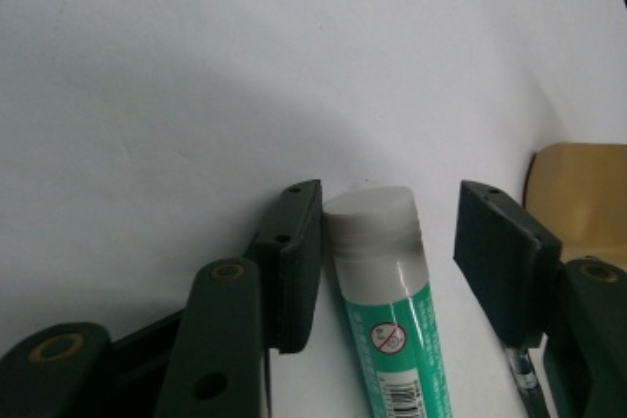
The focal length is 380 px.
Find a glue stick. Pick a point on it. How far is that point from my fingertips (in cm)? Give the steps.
Where the fingertips would meet: pixel (397, 215), depth ≈ 11.2 cm
Glue stick: pixel (373, 223), depth ≈ 9.1 cm
Forward = object depth − fingertip depth = 9.1 − 11.2 = -2.1 cm
Right of the fingertips ≈ -0.8 cm
Down from the fingertips ≈ 0.2 cm
Distance = √(forward² + right² + down²) = √((-2.1)² + (-0.8)² + 0.2²) = 2.3 cm
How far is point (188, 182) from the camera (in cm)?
8.4
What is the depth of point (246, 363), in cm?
5.1
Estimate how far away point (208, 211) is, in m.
0.087
